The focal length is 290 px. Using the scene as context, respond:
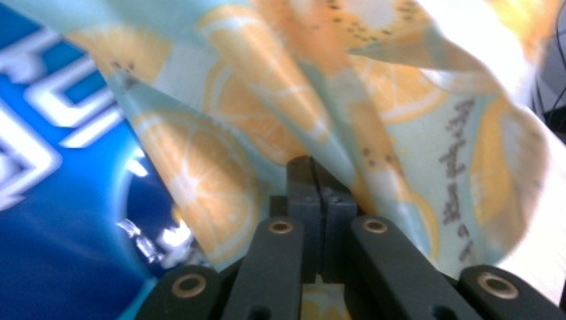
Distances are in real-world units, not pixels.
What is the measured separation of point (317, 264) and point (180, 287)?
1.49 inches

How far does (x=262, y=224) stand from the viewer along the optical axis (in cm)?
7.0

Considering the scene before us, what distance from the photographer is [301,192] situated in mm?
80

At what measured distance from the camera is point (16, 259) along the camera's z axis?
83 mm

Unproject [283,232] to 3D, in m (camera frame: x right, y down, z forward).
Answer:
(0.000, 0.017, 0.067)

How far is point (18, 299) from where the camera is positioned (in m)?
0.08

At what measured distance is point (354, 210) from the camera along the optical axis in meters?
0.07

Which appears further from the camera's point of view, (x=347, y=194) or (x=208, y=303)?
(x=347, y=194)

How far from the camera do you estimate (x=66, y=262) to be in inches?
3.47

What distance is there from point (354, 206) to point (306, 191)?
0.54 inches

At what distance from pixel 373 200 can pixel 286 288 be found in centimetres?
4.1

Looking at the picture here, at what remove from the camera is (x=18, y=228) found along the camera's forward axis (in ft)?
0.28

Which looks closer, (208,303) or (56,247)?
(208,303)

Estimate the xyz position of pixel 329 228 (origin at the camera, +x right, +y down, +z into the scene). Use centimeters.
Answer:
(1.2, 1.8, 7.6)

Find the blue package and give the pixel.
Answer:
(60, 200)

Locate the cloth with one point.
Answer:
(321, 100)

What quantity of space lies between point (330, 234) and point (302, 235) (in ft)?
0.04

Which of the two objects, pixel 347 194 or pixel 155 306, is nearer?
pixel 155 306

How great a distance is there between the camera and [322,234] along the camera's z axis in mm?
78
